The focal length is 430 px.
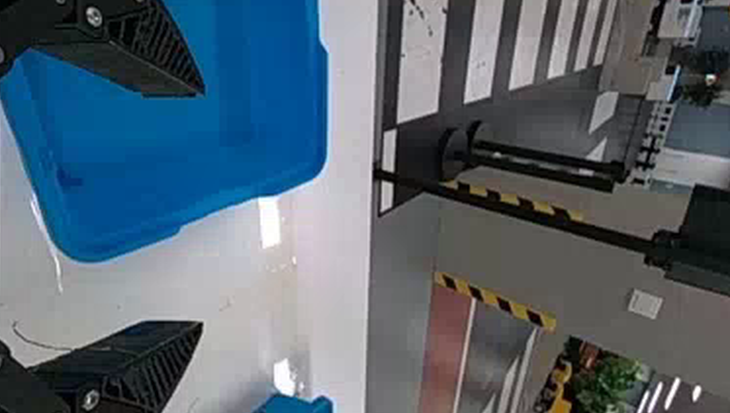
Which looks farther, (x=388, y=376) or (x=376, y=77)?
(x=388, y=376)

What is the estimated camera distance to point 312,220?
53.5 centimetres

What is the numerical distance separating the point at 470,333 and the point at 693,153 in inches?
343.90

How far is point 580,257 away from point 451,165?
86.9cm

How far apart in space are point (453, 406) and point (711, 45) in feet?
30.30

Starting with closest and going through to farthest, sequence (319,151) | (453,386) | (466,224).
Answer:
(319,151) → (466,224) → (453,386)

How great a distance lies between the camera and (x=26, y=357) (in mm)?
311

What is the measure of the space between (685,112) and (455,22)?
383.89 inches

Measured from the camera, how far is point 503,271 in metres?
2.56

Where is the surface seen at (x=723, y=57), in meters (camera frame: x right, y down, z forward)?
(7.235, -3.017, 8.721)

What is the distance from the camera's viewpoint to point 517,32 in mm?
2964

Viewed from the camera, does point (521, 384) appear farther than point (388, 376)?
Yes

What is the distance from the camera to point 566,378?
9.53m

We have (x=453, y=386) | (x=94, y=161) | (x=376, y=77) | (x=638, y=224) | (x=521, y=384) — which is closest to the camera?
(x=94, y=161)

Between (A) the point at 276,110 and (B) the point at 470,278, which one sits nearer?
(A) the point at 276,110

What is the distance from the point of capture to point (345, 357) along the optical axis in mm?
697

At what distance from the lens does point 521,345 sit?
604.5cm

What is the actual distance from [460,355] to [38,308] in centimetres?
405.8

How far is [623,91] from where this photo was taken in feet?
20.13

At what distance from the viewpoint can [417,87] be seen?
2098 mm

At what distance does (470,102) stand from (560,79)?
2.06 metres

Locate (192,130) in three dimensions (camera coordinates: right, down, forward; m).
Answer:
(-0.154, -0.068, 0.373)

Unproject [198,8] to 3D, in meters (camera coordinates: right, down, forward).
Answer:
(-0.139, -0.165, 0.347)
